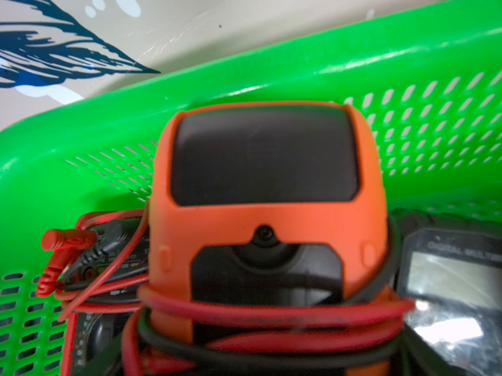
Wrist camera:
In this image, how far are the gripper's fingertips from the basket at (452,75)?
4.5 inches
